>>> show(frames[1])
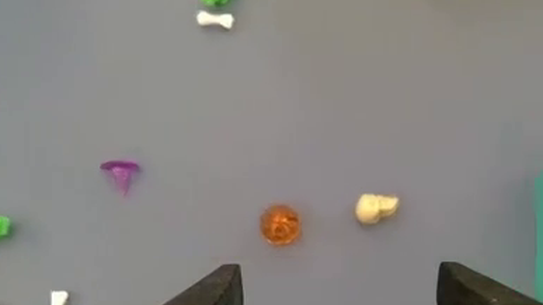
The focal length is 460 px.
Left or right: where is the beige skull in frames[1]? right
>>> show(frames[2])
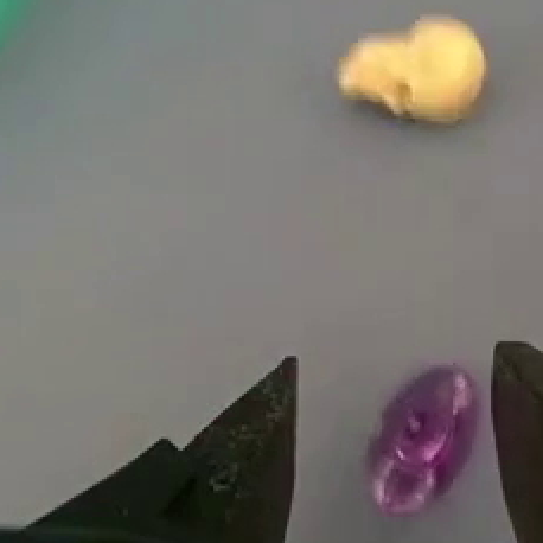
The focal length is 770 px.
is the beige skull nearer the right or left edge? right
